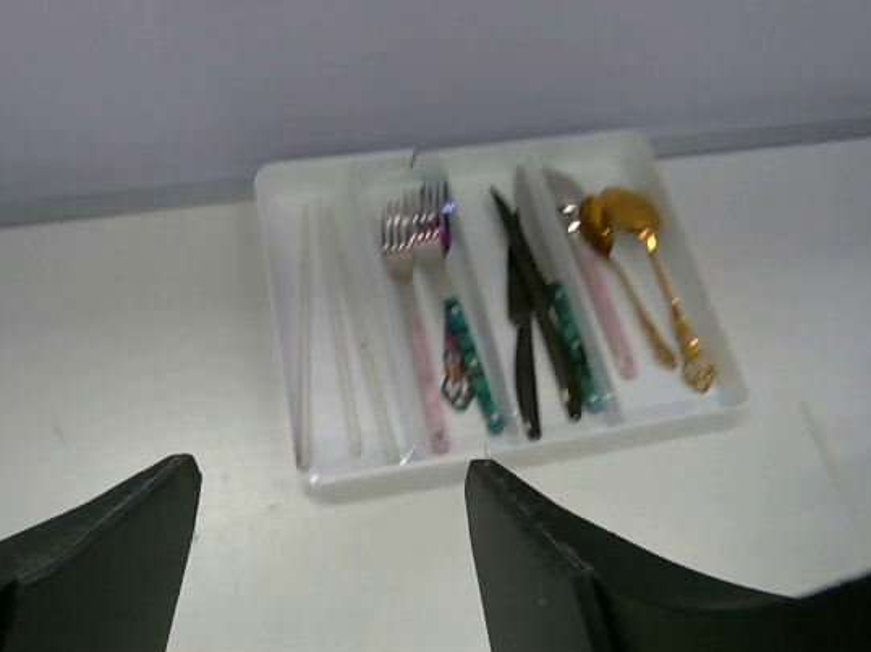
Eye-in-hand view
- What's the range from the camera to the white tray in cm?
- around 50.1 centimetres
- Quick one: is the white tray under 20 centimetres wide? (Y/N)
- N
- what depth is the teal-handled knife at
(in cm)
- around 55.3 centimetres
